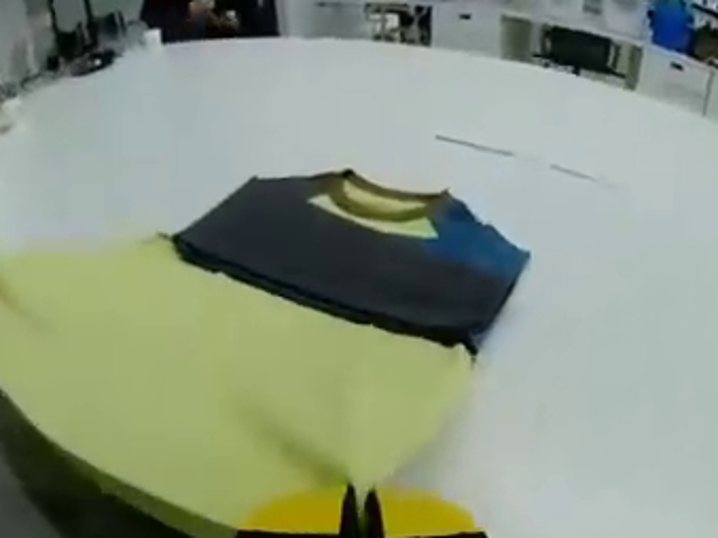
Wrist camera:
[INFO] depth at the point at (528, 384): 30.2 centimetres.
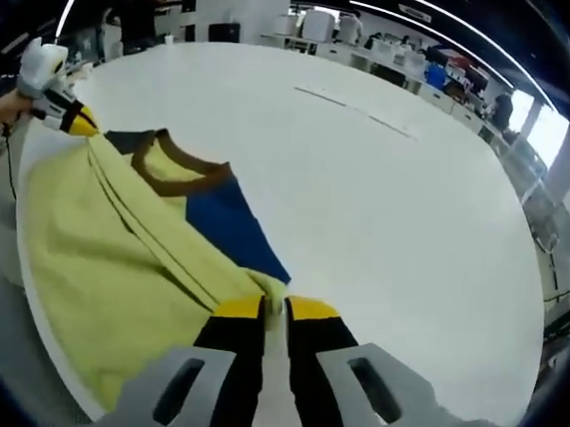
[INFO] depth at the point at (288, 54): 74.2 centimetres.
